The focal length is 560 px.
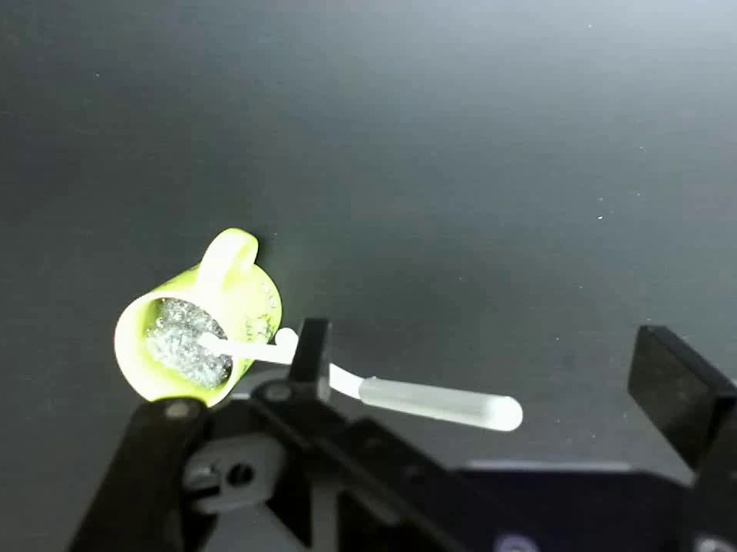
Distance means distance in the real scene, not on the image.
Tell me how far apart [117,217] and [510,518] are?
446mm

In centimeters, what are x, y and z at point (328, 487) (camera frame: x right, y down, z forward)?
(-0.7, 3.5, 9.4)

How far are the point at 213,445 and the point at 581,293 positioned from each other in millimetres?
355

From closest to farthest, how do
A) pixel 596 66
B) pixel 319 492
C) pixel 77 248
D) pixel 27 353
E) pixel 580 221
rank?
pixel 319 492 < pixel 596 66 < pixel 580 221 < pixel 77 248 < pixel 27 353

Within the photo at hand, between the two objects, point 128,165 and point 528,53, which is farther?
point 128,165

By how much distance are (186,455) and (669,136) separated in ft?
1.24

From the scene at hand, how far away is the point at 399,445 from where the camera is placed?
0.09 meters

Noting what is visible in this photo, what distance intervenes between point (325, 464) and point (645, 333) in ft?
0.35

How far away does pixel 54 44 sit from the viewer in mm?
420

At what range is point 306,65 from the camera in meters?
0.40

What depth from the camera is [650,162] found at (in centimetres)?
37.7

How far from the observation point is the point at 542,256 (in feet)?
1.33

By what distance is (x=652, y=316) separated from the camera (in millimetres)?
407

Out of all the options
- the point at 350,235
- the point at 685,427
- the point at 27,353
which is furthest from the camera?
the point at 27,353

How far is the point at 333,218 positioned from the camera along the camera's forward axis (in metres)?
0.42

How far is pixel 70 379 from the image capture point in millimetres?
508

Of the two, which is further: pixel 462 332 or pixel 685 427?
pixel 462 332

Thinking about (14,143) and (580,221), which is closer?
(580,221)

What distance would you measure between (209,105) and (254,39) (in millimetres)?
58

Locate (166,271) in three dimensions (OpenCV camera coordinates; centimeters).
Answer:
(-16.4, -0.4, 46.0)

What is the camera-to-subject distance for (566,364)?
0.43 metres

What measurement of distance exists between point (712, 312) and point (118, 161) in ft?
1.49

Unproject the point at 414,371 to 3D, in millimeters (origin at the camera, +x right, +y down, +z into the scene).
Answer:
(37, 77, 450)
